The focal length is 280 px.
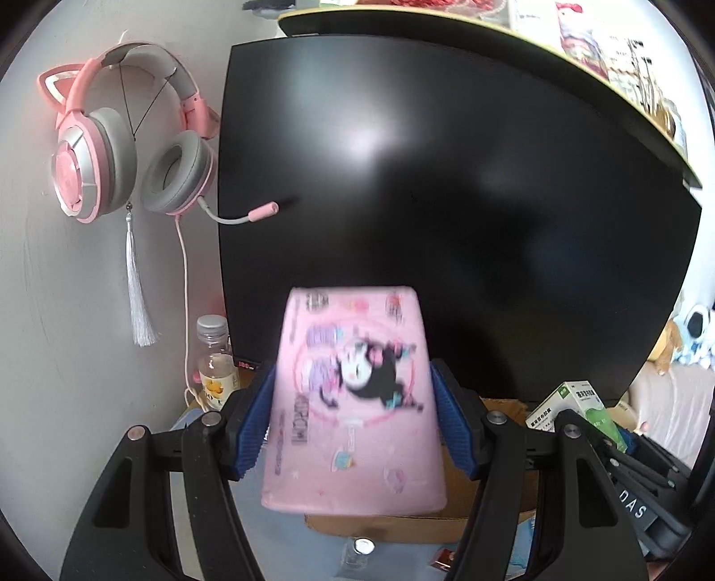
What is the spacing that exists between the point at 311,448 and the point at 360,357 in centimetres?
4.1

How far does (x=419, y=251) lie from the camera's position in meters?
0.229

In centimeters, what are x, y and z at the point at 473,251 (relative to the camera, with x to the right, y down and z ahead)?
(10.4, -3.6, 22.2)

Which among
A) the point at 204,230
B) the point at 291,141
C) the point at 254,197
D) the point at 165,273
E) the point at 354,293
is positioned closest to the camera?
the point at 354,293

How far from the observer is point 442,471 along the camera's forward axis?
82mm

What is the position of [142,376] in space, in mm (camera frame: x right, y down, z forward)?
(-284, 112, 278)

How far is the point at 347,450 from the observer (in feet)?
0.280

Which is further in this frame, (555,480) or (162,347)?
(162,347)

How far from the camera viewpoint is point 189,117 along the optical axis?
0.802 feet

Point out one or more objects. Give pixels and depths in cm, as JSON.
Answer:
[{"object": "open cardboard box", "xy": [384, 528], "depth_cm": 16.7}, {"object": "large black monitor", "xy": [446, 201], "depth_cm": 20.7}, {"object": "small bottle", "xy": [217, 361], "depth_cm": 31.7}, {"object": "pink tissue pack", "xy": [353, 402], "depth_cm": 9.8}]

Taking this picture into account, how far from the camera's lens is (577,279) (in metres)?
0.213

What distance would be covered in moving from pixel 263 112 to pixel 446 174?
0.530ft

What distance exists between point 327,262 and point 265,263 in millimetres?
61

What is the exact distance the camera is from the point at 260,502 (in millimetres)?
232

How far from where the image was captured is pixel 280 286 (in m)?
0.263

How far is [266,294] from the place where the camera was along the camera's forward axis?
0.270 metres

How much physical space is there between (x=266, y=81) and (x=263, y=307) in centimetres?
22.2

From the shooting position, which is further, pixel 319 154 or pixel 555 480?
pixel 319 154
